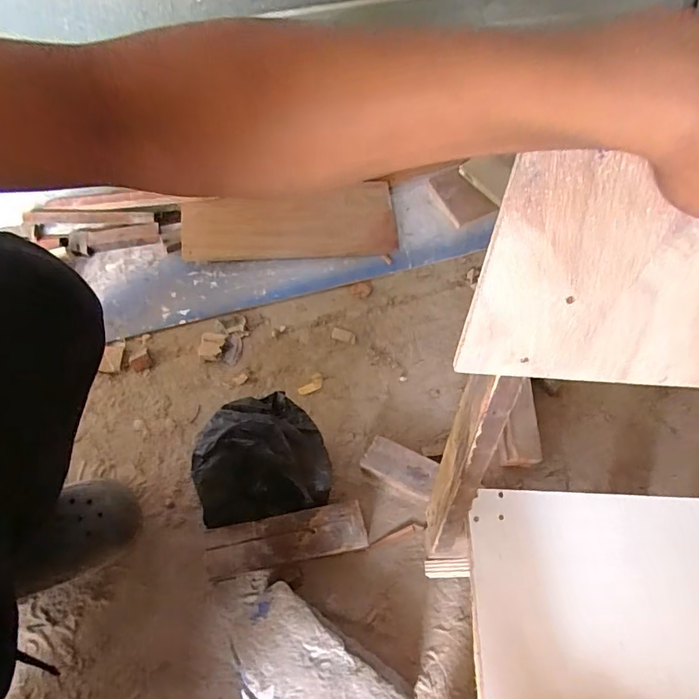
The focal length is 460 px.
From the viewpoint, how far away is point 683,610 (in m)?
0.414

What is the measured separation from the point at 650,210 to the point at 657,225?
0.010 m

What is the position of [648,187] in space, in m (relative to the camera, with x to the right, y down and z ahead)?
(0.147, -0.079, 0.236)

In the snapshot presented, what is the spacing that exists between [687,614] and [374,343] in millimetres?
522

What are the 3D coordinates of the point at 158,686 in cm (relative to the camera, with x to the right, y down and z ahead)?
(-22.6, 39.8, 51.7)

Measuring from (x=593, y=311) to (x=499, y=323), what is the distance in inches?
2.11

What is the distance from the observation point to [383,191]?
92.3 centimetres

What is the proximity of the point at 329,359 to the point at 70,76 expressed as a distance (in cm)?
57.7

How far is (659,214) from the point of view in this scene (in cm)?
24.4

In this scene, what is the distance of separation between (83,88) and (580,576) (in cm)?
51.5

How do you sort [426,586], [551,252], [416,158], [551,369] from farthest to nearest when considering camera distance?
[426,586]
[551,369]
[551,252]
[416,158]

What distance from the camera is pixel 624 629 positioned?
403 millimetres

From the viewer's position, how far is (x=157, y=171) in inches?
8.87

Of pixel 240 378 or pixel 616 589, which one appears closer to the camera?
pixel 616 589

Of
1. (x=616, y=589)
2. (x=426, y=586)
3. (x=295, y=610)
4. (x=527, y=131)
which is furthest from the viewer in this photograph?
(x=426, y=586)

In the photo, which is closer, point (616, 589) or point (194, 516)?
point (616, 589)

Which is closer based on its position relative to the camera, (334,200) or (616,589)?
(616,589)

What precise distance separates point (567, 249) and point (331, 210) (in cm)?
65.2

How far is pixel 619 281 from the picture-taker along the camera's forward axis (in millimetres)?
268

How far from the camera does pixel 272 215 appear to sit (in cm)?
82.9

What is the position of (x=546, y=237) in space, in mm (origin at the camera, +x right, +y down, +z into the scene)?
(104, -58, 252)

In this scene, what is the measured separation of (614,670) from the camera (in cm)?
38.3

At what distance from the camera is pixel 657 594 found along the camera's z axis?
42.2 centimetres
